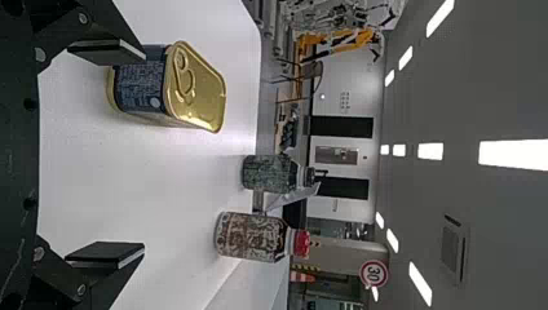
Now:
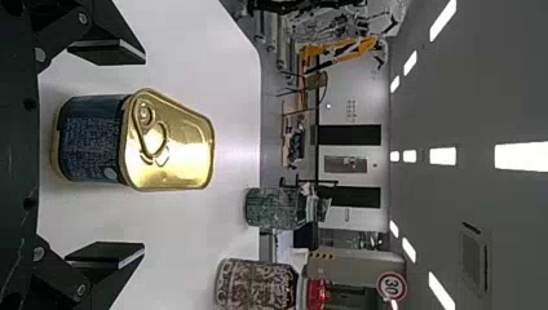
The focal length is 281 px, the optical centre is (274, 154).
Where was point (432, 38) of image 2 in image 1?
[428, 34]
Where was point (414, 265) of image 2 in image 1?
[396, 254]
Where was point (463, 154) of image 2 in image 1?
[449, 149]
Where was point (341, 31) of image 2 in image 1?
[340, 21]
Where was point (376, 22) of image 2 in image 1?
[374, 14]
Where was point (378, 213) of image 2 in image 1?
[365, 205]
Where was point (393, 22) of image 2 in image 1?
[391, 15]
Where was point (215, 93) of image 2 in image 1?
[222, 63]
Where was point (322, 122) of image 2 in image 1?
[315, 112]
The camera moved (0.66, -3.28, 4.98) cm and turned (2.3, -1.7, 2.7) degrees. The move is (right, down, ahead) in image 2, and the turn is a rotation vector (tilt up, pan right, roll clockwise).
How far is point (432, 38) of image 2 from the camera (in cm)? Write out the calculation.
Same point in image 1: (428, 34)
Lens distortion: small
With the camera's turn undone = (428, 34) rotated by (-2.3, 1.7, -2.7) degrees = (431, 38)
Parallax in x = 431 - 432 = -1 px, too small to triangulate
Depth ≈ 511.2 cm
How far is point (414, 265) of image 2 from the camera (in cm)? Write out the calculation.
Same point in image 1: (396, 254)
Lens distortion: small
With the camera's turn undone = (396, 254) rotated by (-2.3, 1.7, -2.7) degrees = (413, 262)
Parallax in y = 262 - 265 = -3 px, too small to triangulate
Depth ≈ 581.8 cm
